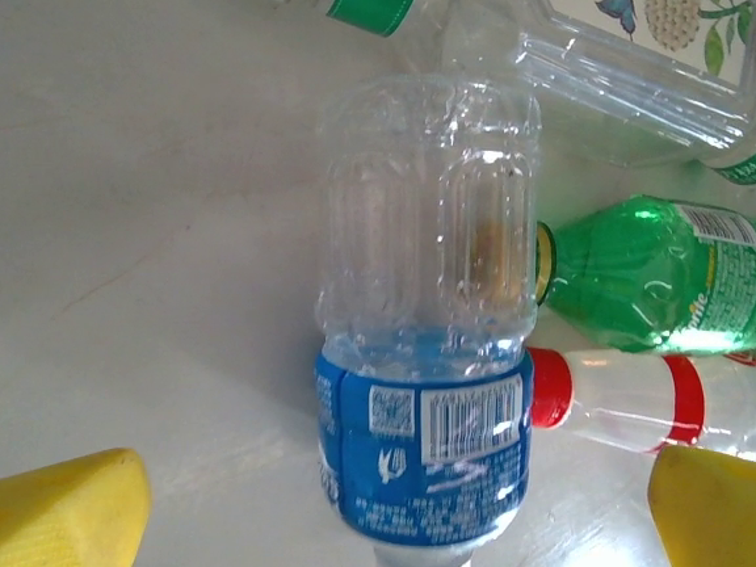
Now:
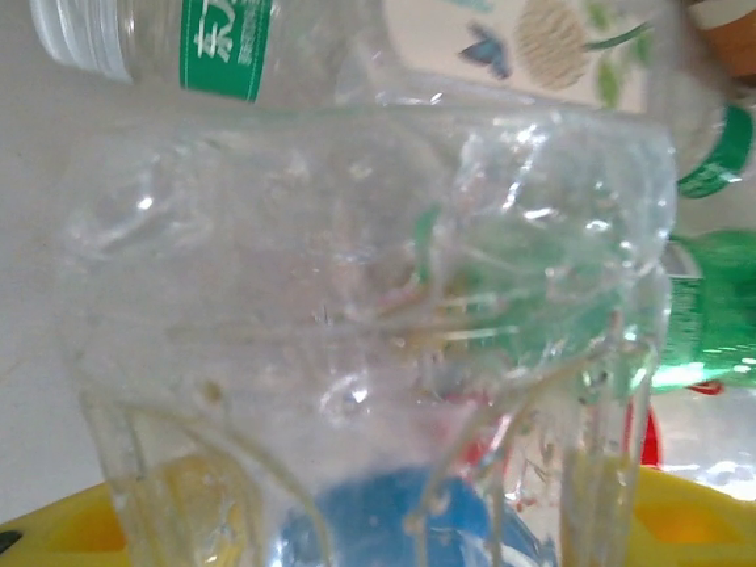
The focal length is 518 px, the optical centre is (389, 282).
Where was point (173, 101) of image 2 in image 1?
[302, 31]
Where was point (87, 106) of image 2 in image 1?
[227, 25]
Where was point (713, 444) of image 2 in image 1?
[749, 411]
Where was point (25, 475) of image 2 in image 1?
[134, 371]
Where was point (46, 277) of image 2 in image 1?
[173, 183]
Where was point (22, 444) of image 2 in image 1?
[135, 340]
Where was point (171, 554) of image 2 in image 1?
on the gripper
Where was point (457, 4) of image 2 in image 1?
out of view
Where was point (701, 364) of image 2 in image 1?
[751, 328]
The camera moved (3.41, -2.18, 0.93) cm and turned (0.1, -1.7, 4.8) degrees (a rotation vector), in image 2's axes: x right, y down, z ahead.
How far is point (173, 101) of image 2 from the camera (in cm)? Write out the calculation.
Same point in image 1: (302, 31)
Lens distortion: small
With the camera's turn undone = (302, 31) rotated by (-0.1, 1.7, -4.8) degrees = (297, 41)
Disparity in x = 297 - 173 = 124 px
Pixels from centre = 297 - 389 = -92 px
Depth = (focal length × move right - pixels from centre × move ahead) / disparity = (518 × 3.41 - (-92) × 0.93) / 124 = (1766.38 - (-85.56)) / 124 = 1851.94 / 124 = 14.9 cm
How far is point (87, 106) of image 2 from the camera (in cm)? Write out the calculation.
Same point in image 1: (227, 25)
Lens distortion: small
With the camera's turn undone = (227, 25) rotated by (-0.1, 1.7, -4.8) degrees = (223, 42)
Disparity in x = 223 - 87 = 136 px
Pixels from centre = 223 - 389 = -166 px
Depth = (focal length × move right - pixels from centre × move ahead) / disparity = (518 × 3.41 - (-166) × 0.93) / 136 = (1766.38 - (-154.38)) / 136 = 1920.76 / 136 = 14.1 cm
